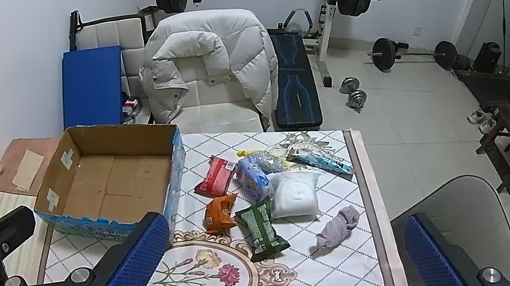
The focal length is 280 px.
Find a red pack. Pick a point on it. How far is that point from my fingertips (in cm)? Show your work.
Where the fingertips would meet: at (287, 211), depth ≈ 12.9 cm
Red pack: at (215, 185), depth ≈ 62.1 cm
Forward = object depth - fingertip depth = 62.1 - 12.9 = 49.2 cm
Right of the fingertips ≈ -16.1 cm
Down from the fingertips ≈ 8.1 cm
Straight-line distance = sqrt(forward^2 + right^2 + down^2) = sqrt(49.2^2 + (-16.1)^2 + 8.1^2) = 52.4 cm
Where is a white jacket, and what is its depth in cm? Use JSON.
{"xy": [231, 41], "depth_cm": 109.7}
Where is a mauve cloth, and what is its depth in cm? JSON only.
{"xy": [345, 222], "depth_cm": 57.5}
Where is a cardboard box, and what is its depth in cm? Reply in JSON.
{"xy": [109, 175], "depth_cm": 62.6}
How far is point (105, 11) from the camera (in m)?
1.306
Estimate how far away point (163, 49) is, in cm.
100.9
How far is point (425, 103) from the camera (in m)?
2.159
